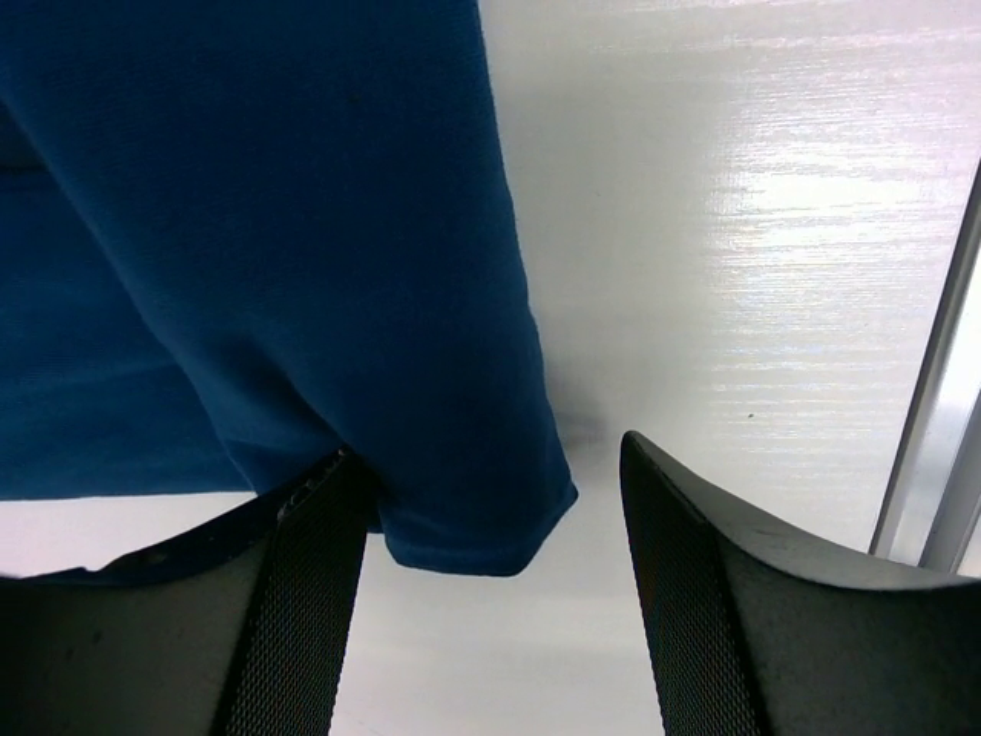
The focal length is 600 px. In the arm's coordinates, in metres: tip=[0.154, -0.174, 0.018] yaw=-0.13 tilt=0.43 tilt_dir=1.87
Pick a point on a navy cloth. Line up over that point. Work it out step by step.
Navy cloth: at (261, 259)
Where the gripper would land: (492, 445)
Gap right in the picture ≈ -0.037 m
Gap up in the picture ≈ 0.054 m
Picture right, in the arm's axes = (cos(yaw), sin(yaw)) = (cos(-0.13), sin(-0.13)) = (0.992, -0.130)
Picture up, in the arm's axes = (-sin(yaw), cos(yaw)) = (0.130, 0.992)
Move = gap right * picture right + gap up * picture up = -0.037 * (0.992, -0.130) + 0.054 * (0.130, 0.992) = (-0.030, 0.058) m
New position = tip + move = (0.154, -0.174) + (-0.030, 0.058) = (0.124, -0.116) m
Length of the move = sqrt((-0.030)^2 + 0.058^2) = 0.065 m
Lined up before moving (within 0.02 m)? 0.065 >= 0.02, so no
